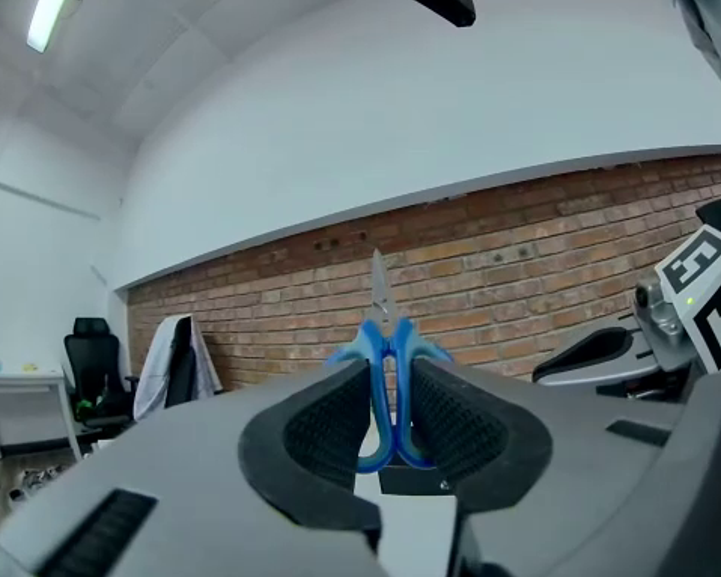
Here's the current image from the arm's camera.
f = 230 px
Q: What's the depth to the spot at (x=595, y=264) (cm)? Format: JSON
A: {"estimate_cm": 53.3}
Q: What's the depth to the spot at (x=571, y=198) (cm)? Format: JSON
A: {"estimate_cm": 56.0}
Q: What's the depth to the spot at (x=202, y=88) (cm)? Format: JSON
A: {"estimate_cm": 135.0}
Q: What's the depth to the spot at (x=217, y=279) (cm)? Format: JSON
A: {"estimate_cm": 119.3}
